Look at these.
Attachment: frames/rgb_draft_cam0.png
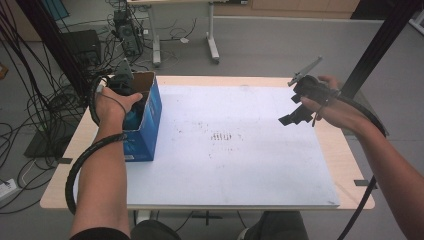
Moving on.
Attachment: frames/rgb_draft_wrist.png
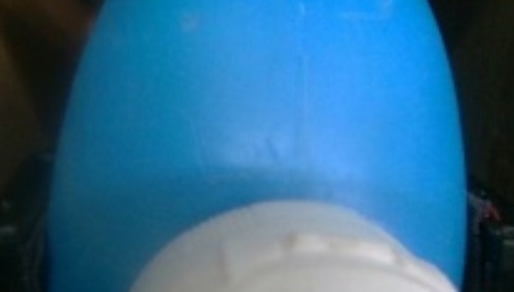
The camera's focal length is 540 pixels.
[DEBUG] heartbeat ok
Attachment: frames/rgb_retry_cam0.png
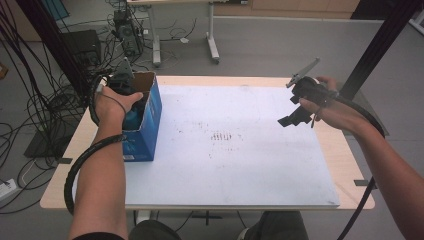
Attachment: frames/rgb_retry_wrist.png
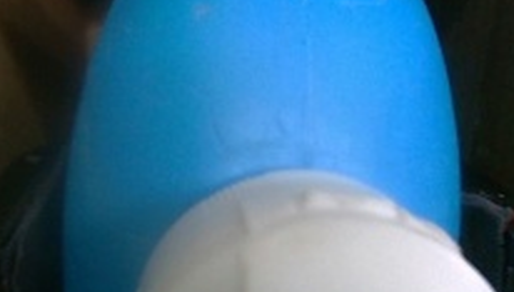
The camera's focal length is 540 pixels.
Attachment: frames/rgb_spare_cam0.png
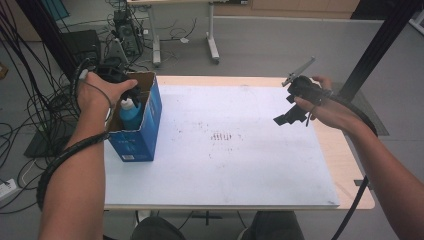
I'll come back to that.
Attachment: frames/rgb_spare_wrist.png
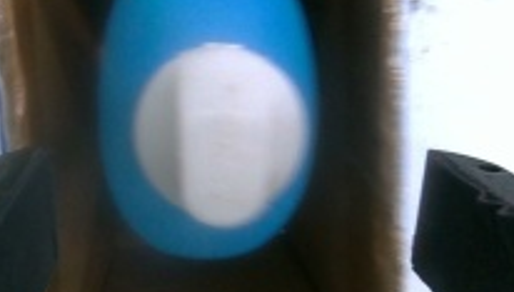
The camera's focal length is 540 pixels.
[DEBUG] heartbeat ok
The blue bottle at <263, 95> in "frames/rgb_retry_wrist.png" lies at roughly 2.8 in from the camera.
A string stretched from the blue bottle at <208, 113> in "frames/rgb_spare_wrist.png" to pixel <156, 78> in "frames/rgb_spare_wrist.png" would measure 0.6 in.
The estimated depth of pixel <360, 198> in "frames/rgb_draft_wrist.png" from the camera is 3.0 in.
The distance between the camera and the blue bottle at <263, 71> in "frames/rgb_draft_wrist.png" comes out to 2.9 in.
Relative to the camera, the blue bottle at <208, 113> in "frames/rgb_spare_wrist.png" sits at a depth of 4.7 in.
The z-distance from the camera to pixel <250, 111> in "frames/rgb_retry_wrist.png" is 2.8 in.
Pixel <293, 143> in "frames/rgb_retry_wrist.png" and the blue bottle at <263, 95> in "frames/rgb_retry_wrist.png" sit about 0.3 in from each other.
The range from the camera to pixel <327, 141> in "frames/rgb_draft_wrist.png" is 2.9 in.
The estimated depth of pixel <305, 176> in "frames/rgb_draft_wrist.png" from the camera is 2.9 in.
